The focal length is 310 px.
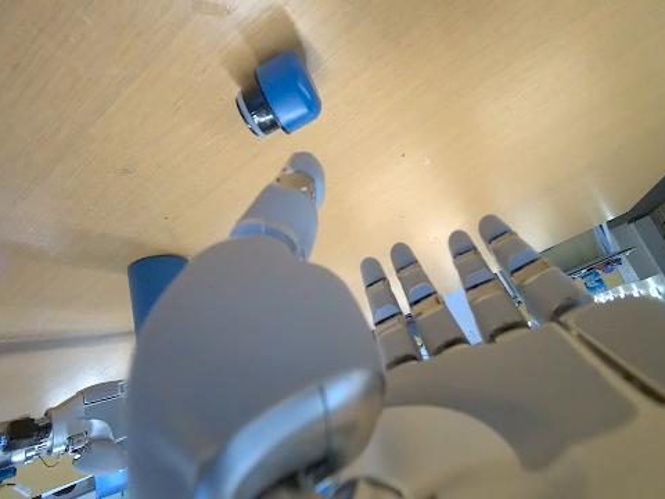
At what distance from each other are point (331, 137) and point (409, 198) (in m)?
0.206

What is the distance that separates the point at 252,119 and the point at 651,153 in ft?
2.963

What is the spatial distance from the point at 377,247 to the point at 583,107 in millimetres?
389

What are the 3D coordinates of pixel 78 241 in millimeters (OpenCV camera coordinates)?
(-256, -6, 354)

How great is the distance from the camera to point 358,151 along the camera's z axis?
0.344 meters

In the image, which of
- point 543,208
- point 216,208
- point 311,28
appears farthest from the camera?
point 543,208

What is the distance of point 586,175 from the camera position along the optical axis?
621mm

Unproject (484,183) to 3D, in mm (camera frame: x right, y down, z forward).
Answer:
(264, -105, 508)

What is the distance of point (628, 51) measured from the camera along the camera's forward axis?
317 millimetres

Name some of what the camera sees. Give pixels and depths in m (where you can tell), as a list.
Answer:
- bottle [155, 290]
- cap [276, 96]: 0.222 m

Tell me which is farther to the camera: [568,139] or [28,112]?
[568,139]

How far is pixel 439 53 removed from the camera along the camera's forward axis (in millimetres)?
259

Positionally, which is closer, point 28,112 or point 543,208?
point 28,112

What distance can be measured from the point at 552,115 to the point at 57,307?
27.70 inches

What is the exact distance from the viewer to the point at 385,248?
2.132 feet

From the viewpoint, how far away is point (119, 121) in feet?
0.815

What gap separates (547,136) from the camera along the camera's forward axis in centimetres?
42.9

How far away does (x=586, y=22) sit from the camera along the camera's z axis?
26.9cm
